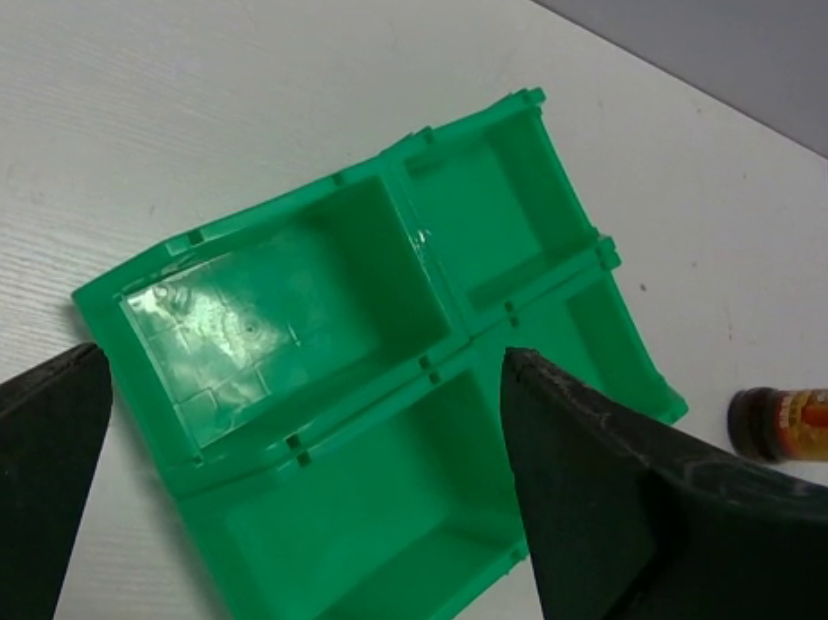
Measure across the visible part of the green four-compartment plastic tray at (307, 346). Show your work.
Actual size ≈ 23.8 cm
Opposite edges: (303, 187), (496, 579)
Apparent size = √((496 - 303)² + (579 - 187)²) = 437 px
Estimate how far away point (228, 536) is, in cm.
35.7
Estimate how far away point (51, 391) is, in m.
0.119
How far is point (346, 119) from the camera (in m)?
0.488
